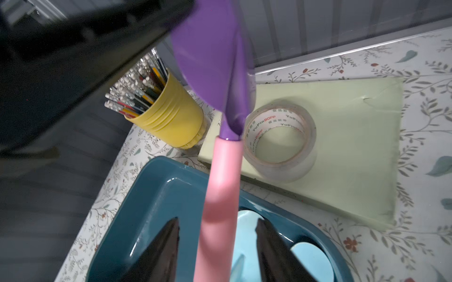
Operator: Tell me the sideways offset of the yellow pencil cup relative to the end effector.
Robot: left 0.085 m
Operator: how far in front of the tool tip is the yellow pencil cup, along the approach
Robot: 0.206 m
